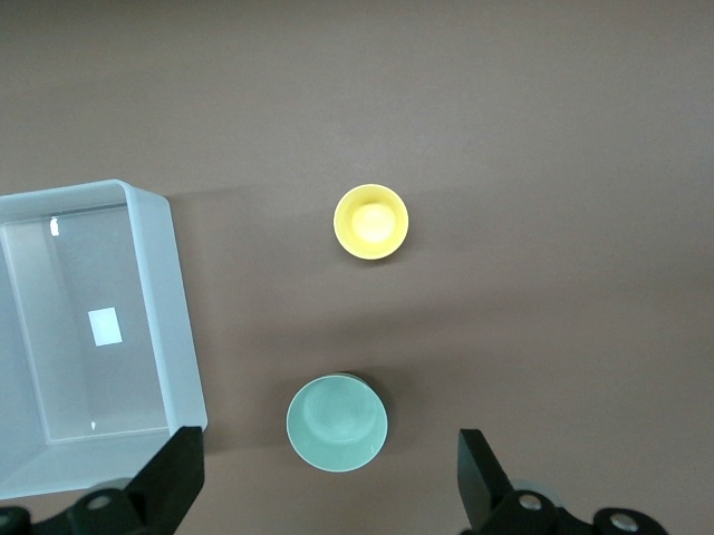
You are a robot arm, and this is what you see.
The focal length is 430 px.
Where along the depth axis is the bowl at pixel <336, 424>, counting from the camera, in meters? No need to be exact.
About 0.55 m.

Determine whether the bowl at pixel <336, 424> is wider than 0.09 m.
Yes.

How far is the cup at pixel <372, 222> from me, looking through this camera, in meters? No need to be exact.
About 0.50 m.

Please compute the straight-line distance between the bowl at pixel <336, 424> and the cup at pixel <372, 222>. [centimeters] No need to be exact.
About 26 cm.

